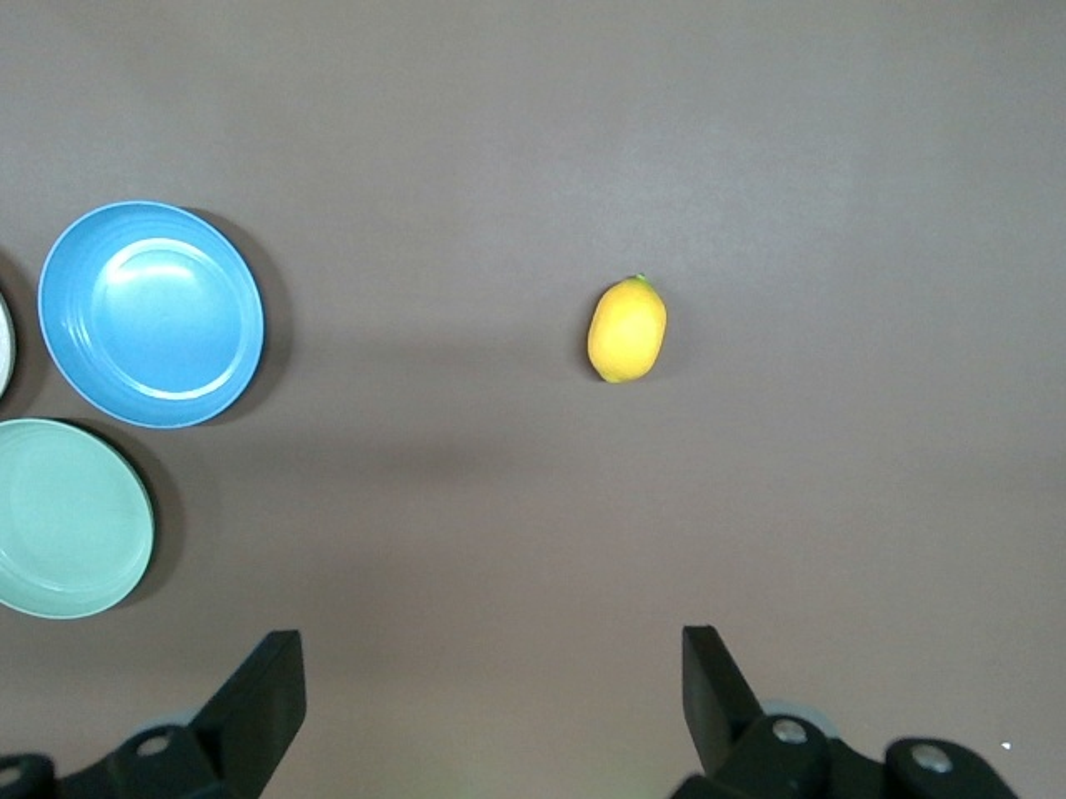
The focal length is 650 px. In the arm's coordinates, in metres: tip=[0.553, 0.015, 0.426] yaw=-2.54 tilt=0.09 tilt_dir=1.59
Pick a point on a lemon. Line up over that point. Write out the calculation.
Lemon: at (627, 328)
Where the gripper would land: (542, 380)
Offset right in the image ≈ 0.069 m
Offset up in the image ≈ 0.050 m
Image right, in the arm's axes = (cos(yaw), sin(yaw)) = (cos(-2.54), sin(-2.54)) = (-0.824, -0.566)
Image up, in the arm's axes = (-sin(yaw), cos(yaw)) = (0.566, -0.824)
Move = offset right × image right + offset up × image up = 0.069 × (-0.824, -0.566) + 0.050 × (0.566, -0.824) = (-0.029, -0.080) m
Target = tip + move = (0.553, 0.015) + (-0.029, -0.080) = (0.524, -0.065) m
Distance to move = √((-0.029)² + (-0.080)²) = 0.085 m
Lined up already (within 0.02 m)? 0.085 ≥ 0.02, so no
